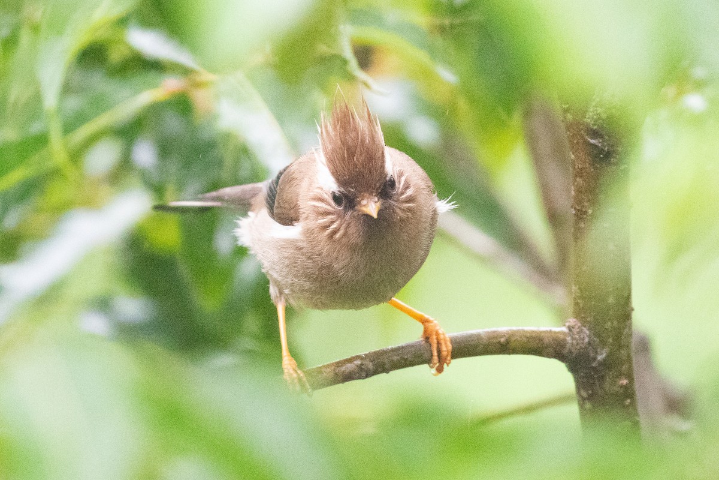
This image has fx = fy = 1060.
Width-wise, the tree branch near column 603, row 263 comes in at 1.7 cm.
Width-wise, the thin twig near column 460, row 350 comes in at 0.7 cm.
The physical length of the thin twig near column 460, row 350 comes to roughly 8.7 cm.
